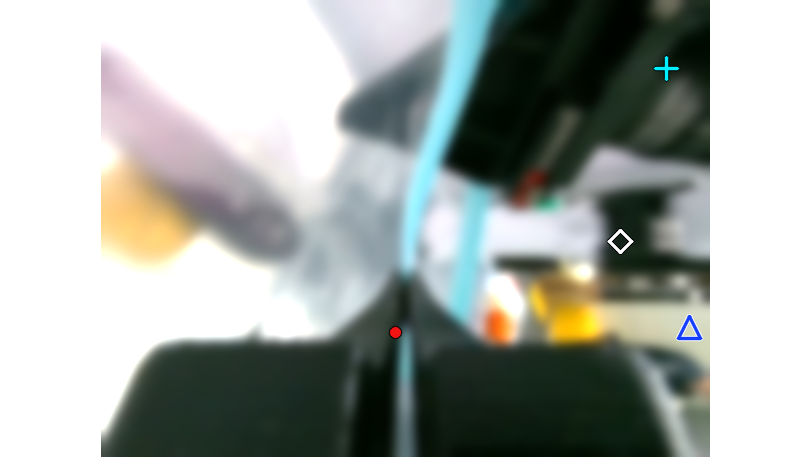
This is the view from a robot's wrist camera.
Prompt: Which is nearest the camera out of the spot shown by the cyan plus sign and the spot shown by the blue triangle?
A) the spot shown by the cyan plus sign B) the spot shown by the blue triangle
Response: A)

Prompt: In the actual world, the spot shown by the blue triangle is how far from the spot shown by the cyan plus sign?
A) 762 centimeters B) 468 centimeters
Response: B)

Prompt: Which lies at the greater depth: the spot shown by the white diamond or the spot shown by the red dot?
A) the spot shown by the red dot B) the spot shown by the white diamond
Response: B)

